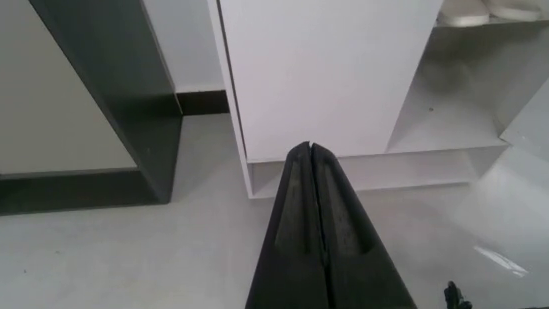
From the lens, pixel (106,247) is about 0.619 m away.
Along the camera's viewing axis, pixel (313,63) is 0.412 m out.
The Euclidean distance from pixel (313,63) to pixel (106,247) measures 0.512 m.
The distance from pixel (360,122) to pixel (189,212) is 0.381 m.
